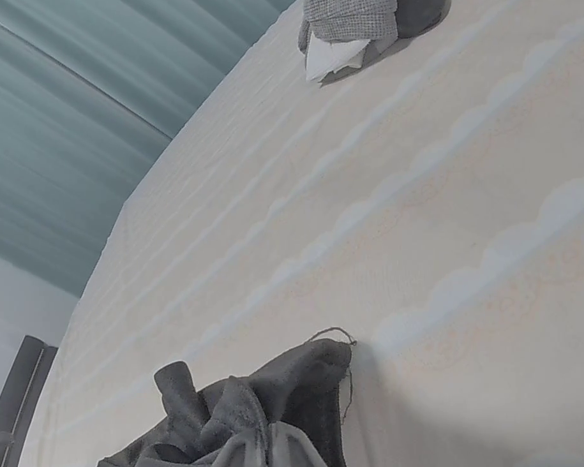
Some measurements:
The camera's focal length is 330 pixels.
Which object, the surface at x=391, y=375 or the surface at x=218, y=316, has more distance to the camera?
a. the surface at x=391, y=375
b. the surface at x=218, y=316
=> b. the surface at x=218, y=316
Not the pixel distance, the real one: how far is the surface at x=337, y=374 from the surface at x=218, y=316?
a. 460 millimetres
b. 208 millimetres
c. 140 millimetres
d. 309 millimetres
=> c. 140 millimetres
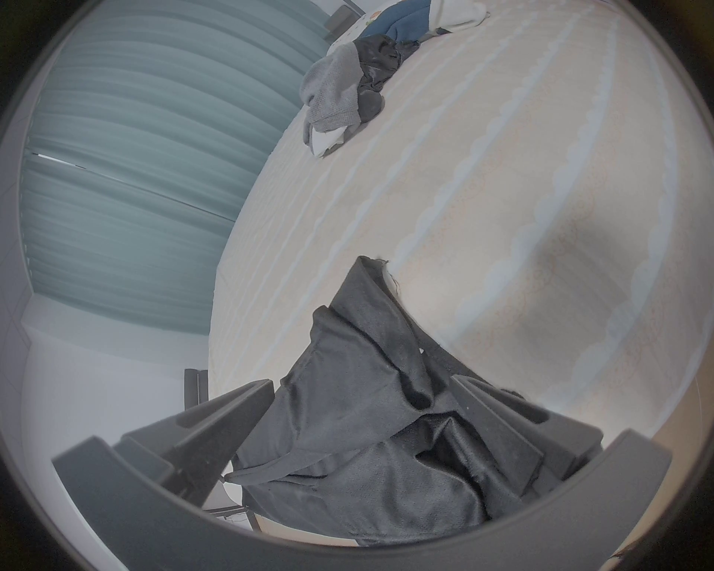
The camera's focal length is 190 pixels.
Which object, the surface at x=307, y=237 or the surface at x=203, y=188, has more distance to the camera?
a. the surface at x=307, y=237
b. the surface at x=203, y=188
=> b. the surface at x=203, y=188
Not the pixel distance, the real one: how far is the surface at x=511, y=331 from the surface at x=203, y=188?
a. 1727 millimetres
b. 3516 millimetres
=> a. 1727 millimetres
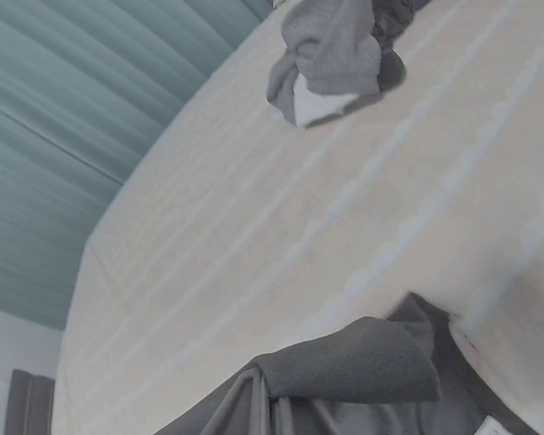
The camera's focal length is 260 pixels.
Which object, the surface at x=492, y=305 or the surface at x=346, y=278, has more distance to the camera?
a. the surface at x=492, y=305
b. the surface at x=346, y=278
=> b. the surface at x=346, y=278
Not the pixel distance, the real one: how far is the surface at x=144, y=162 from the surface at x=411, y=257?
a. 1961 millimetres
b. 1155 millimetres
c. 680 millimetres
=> b. 1155 millimetres
